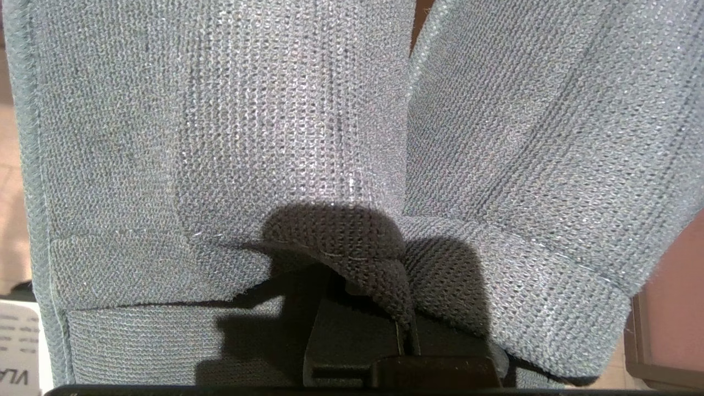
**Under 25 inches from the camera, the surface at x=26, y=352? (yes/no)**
yes

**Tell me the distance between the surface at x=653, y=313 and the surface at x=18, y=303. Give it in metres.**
0.921 metres

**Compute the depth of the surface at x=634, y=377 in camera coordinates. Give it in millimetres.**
623 millimetres

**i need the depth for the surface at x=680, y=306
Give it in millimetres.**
583 millimetres

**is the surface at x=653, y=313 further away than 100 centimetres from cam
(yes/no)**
no

